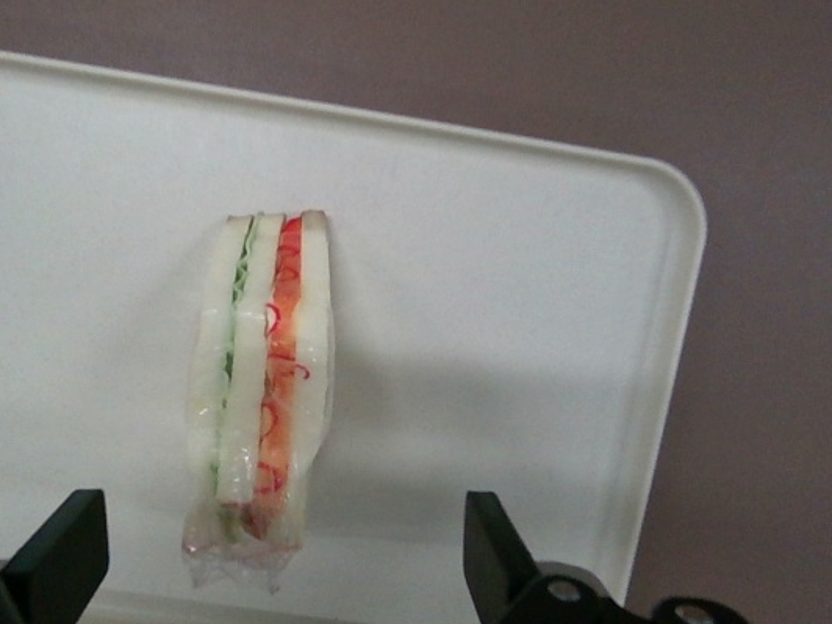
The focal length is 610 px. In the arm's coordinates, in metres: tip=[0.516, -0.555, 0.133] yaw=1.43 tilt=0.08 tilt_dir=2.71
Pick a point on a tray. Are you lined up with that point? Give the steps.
Tray: pixel (502, 313)
Spot straight below the gripper: (296, 455)
Error right in the image: about 0.095 m
Error up in the image: about 0.036 m
Image right, in the arm's axes = (cos(yaw), sin(yaw)) = (cos(1.43), sin(1.43)) = (0.140, 0.990)
Image up, in the arm's axes = (-sin(yaw), cos(yaw)) = (-0.990, 0.140)
Move = error right * image right + error up * image up = 0.095 * (0.140, 0.990) + 0.036 * (-0.990, 0.140) = (-0.022, 0.099) m
Goal = tip + move = (0.516, -0.555) + (-0.022, 0.099) = (0.494, -0.456) m
Length of the move = sqrt((-0.022)^2 + 0.099^2) = 0.101 m
Lined up (within 0.02 m)? 0.101 >= 0.02, so no
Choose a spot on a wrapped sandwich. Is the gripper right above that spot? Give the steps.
Wrapped sandwich: pixel (263, 390)
Spot straight below the gripper: (296, 455)
Error right in the image: about -0.012 m
Error up in the image: about 0.019 m
Image right, in the arm's axes = (cos(yaw), sin(yaw)) = (cos(1.43), sin(1.43)) = (0.140, 0.990)
Image up, in the arm's axes = (-sin(yaw), cos(yaw)) = (-0.990, 0.140)
Move = error right * image right + error up * image up = -0.012 * (0.140, 0.990) + 0.019 * (-0.990, 0.140) = (-0.020, -0.009) m
Goal = tip + move = (0.516, -0.555) + (-0.020, -0.009) = (0.496, -0.564) m
Length of the move = sqrt((-0.020)^2 + (-0.009)^2) = 0.022 m
Lined up (within 0.02 m)? 0.022 >= 0.02, so no
